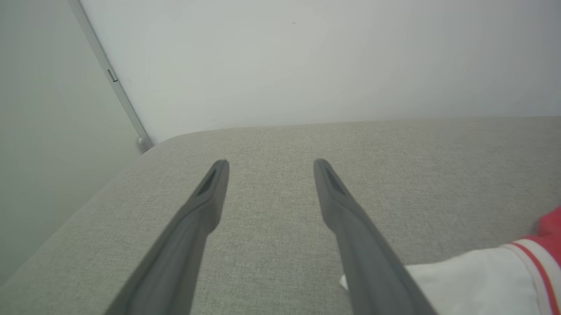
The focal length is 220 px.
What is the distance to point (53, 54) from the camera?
47.2 cm

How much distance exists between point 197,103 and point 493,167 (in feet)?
2.173

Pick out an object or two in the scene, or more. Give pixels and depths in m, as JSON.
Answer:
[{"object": "pale wall", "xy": [307, 65], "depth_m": 0.528}]

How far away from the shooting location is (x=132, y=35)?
1.837ft

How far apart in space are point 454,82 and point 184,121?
75.0 centimetres

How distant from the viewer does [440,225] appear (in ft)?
0.605

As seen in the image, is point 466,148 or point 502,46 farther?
point 502,46

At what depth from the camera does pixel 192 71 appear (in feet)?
1.936

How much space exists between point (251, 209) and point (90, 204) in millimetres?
248

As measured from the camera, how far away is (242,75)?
572mm

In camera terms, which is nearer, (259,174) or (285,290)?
(285,290)

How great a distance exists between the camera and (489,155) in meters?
0.250

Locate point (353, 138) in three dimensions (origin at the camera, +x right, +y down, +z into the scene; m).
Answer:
(0.116, -0.020, 0.337)

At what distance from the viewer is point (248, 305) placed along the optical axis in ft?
0.517

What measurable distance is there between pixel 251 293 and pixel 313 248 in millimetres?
61

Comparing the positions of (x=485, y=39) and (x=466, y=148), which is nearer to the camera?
(x=466, y=148)

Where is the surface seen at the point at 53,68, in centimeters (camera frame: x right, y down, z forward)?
(-53.0, -19.4, 47.4)

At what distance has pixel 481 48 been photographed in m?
0.439
